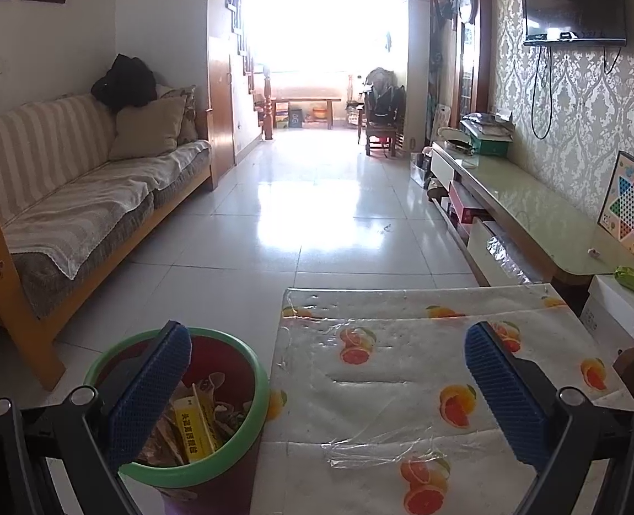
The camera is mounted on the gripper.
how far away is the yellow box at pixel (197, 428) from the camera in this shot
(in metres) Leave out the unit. 0.377
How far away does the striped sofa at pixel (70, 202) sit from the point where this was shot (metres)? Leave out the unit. 1.164
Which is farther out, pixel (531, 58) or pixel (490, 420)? pixel (531, 58)
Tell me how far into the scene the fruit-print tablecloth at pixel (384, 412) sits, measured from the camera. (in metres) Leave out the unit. 0.380
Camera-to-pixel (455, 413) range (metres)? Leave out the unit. 0.368
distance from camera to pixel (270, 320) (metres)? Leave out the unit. 1.194
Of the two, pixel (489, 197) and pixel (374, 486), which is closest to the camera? pixel (374, 486)
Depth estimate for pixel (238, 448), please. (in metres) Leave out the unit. 0.309
